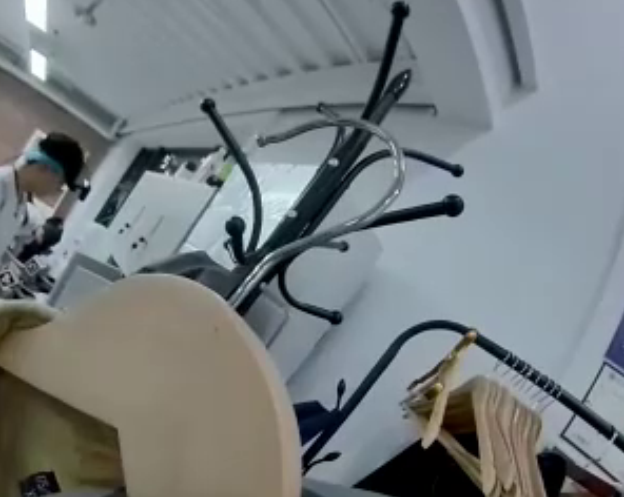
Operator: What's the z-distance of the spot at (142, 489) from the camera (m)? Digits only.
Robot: 0.063
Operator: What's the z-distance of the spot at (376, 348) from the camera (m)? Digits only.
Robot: 0.935
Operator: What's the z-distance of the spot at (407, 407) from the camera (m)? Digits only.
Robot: 0.776
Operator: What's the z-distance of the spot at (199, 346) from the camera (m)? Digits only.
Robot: 0.083
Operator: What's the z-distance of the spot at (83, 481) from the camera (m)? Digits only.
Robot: 0.074
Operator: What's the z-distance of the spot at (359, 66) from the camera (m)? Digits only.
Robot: 1.661
